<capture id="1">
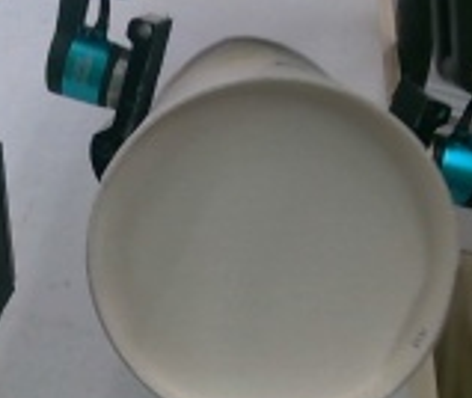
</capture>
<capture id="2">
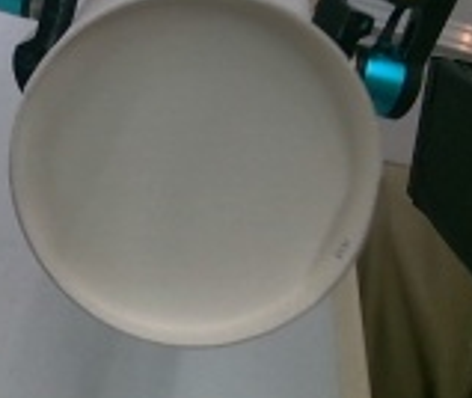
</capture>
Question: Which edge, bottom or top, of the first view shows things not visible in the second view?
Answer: Top.

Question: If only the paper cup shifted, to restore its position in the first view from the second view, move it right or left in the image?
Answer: Right.

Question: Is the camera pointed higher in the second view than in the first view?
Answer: No.

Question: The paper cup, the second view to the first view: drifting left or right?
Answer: Right.

